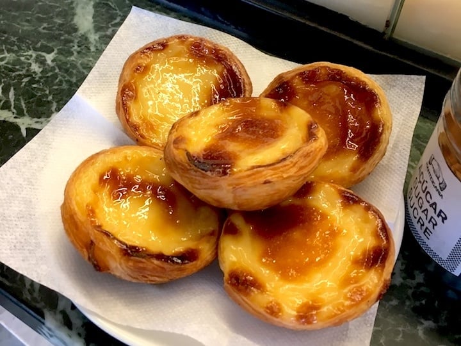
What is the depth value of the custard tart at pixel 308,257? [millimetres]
Approx. 368mm.

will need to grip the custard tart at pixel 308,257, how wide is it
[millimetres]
Approx. 74mm.

